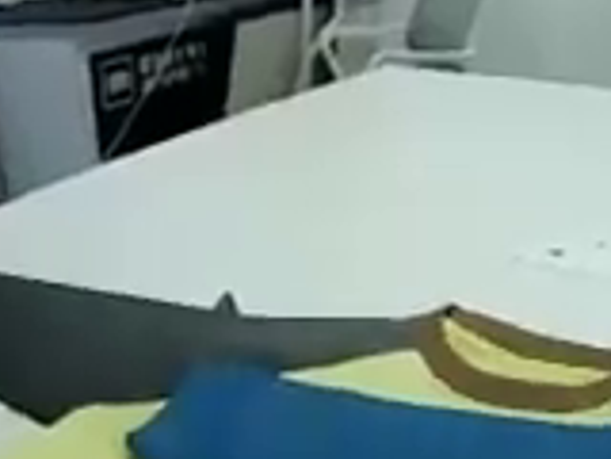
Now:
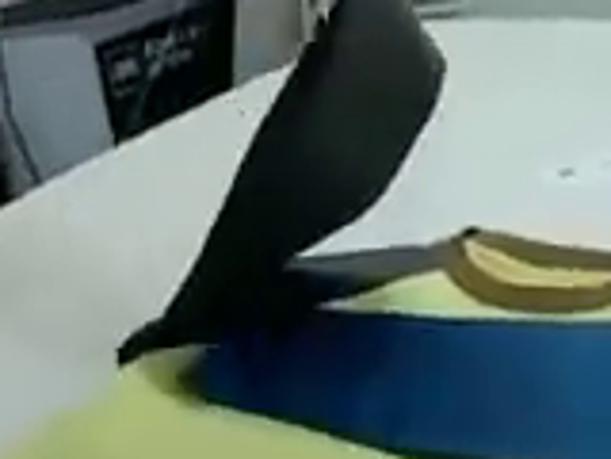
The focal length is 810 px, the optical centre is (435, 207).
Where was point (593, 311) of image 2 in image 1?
[575, 413]
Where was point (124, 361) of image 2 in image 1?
[61, 414]
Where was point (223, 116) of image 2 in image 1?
[210, 151]
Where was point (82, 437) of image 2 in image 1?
out of view
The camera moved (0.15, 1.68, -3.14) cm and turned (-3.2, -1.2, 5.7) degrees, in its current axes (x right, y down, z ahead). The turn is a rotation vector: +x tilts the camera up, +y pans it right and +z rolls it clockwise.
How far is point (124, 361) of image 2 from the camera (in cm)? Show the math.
Match in image 1: (61, 414)
Lens distortion: too large to triangulate
Depth ≈ 40.2 cm
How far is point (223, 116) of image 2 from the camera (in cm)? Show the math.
Match in image 1: (210, 151)
Lens distortion: too large to triangulate
Depth ≈ 85.9 cm
